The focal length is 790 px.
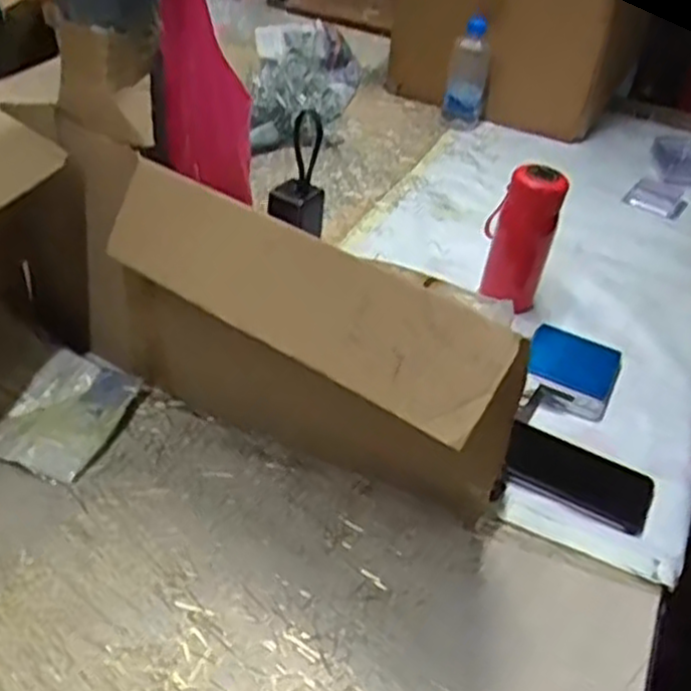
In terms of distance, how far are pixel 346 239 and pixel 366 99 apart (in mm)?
541

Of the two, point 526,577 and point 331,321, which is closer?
point 331,321

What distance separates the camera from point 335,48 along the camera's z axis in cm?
153.4

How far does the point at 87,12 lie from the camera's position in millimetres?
663

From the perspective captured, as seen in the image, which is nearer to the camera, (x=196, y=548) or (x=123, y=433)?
(x=196, y=548)

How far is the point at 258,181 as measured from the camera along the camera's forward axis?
1.249m

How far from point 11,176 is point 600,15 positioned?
101.7 cm

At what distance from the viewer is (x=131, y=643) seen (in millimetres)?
613

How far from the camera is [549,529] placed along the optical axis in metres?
0.732

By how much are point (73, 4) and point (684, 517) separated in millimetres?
724

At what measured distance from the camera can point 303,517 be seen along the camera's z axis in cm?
72.2

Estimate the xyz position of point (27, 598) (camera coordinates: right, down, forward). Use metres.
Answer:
(-0.256, 0.204, 0.633)

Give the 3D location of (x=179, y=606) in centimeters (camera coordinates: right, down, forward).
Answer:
(-13.6, 21.3, 64.1)

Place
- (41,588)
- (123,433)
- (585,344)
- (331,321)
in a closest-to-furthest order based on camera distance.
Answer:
(331,321)
(41,588)
(123,433)
(585,344)

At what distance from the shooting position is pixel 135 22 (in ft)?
2.215

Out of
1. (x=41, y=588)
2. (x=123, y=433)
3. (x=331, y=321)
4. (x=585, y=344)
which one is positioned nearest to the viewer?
(x=331, y=321)

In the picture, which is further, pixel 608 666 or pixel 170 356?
pixel 170 356

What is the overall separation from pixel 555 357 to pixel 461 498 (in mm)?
372

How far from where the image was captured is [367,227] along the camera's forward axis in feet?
3.862

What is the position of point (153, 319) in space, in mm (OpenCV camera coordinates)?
(-193, -26, 788)

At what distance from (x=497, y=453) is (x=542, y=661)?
173 millimetres

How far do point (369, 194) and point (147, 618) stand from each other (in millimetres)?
808

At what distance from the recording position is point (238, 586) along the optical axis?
0.662 meters
